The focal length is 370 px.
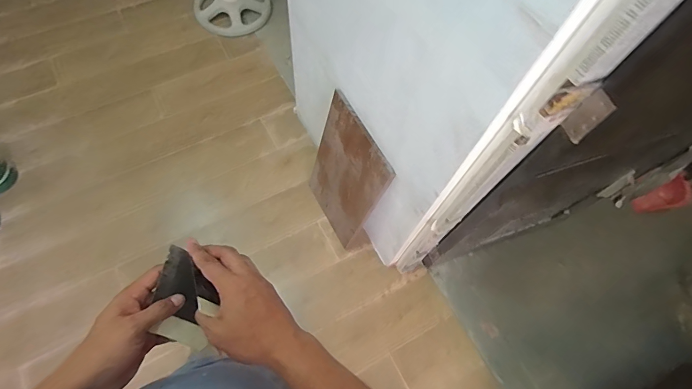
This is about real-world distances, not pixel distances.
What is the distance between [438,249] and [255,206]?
2.640 feet

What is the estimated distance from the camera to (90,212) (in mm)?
1641

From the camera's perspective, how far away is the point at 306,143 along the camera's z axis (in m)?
1.739

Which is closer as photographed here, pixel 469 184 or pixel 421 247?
pixel 469 184

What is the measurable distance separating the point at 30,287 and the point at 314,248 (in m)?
1.131

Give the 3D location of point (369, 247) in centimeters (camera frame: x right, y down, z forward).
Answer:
(9.9, 22.5, 157.8)

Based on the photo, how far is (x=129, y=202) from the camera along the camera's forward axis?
5.432 ft

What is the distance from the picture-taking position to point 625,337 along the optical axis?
4.938 ft

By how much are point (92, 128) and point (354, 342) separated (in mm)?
1590

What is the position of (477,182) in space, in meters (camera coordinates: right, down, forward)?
(0.279, -0.024, 0.786)

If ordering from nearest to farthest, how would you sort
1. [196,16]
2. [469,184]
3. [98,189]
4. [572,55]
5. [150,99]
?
[572,55] < [469,184] < [98,189] < [150,99] < [196,16]

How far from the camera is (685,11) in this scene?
0.457m

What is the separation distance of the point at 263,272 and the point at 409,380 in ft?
2.299

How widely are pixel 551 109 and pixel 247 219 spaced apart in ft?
4.309

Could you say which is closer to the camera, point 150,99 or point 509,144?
point 509,144

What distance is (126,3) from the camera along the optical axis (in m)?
2.170

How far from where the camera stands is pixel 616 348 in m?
1.483

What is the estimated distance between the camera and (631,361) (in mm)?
1428

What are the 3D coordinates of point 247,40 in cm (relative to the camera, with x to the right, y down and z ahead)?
(-54.0, -84.7, 203.2)

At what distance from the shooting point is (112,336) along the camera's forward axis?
0.376 meters

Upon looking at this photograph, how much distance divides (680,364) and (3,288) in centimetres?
275.9

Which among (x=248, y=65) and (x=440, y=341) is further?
(x=248, y=65)

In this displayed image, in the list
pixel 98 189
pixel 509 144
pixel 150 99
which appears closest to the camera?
pixel 509 144
